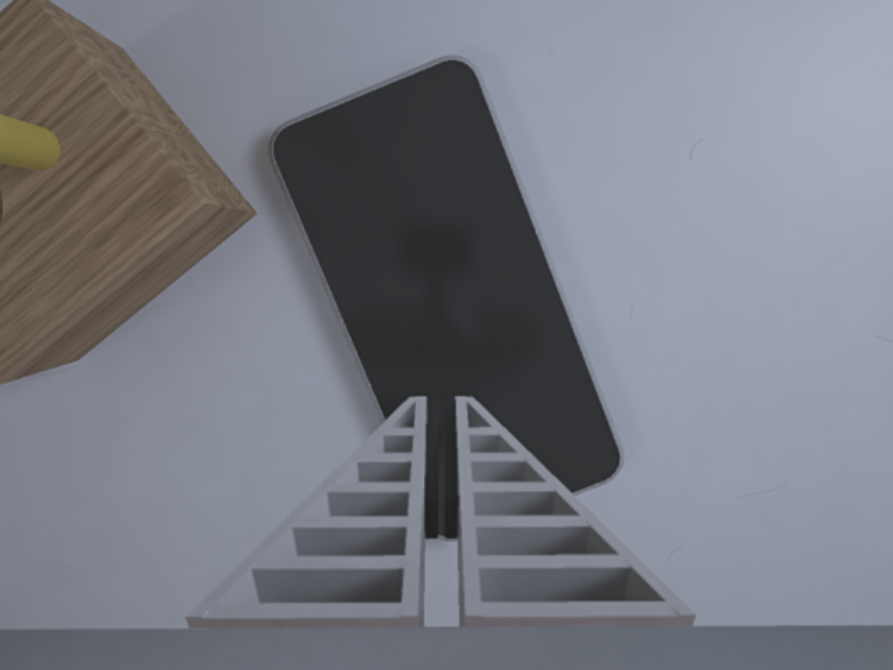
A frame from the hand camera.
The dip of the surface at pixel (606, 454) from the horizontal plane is 0 deg.
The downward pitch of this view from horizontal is 83 deg.
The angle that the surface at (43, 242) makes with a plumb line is 90 deg.
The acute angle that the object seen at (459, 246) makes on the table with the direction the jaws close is 68 deg.
